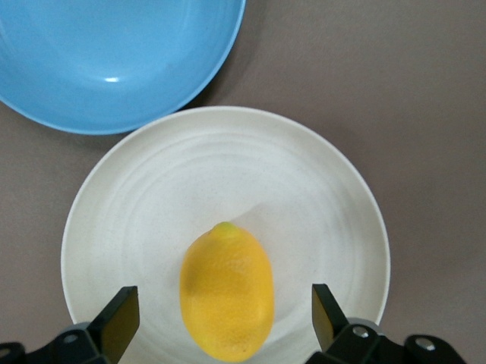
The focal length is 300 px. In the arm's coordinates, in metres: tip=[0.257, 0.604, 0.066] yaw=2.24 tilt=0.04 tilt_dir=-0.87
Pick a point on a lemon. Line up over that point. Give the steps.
Lemon: at (227, 293)
Going straight down, the gripper lands at: (227, 281)
Offset right in the picture ~ 0.000 m
Offset up in the picture ~ -0.006 m
Picture right, in the arm's axes = (cos(yaw), sin(yaw)) = (cos(2.24), sin(2.24)) = (-0.620, 0.784)
Picture up, in the arm's axes = (-sin(yaw), cos(yaw)) = (-0.784, -0.620)
Move = offset right * picture right + offset up * picture up = 0.000 * (-0.620, 0.784) + (-0.006) * (-0.784, -0.620) = (0.005, 0.004) m
Target = tip + move = (0.257, 0.604) + (0.005, 0.004) = (0.262, 0.608) m
Distance to move = sqrt(0.005**2 + 0.004**2) = 0.006 m
Lined up before moving (within 0.02 m)? 0.006 < 0.02, so yes
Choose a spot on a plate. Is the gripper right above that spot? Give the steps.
Plate: at (152, 205)
Going straight down, the gripper lands at: (227, 281)
Offset right in the picture ~ -0.058 m
Offset up in the picture ~ 0.037 m
Picture right, in the arm's axes = (cos(yaw), sin(yaw)) = (cos(2.24), sin(2.24)) = (-0.620, 0.784)
Picture up, in the arm's axes = (-sin(yaw), cos(yaw)) = (-0.784, -0.620)
Move = offset right * picture right + offset up * picture up = -0.058 * (-0.620, 0.784) + 0.037 * (-0.784, -0.620) = (0.007, -0.068) m
Target = tip + move = (0.257, 0.604) + (0.007, -0.068) = (0.264, 0.536) m
Distance to move = sqrt(0.007**2 + (-0.068)**2) = 0.068 m
Lined up (within 0.02 m)? 0.068 >= 0.02, so no
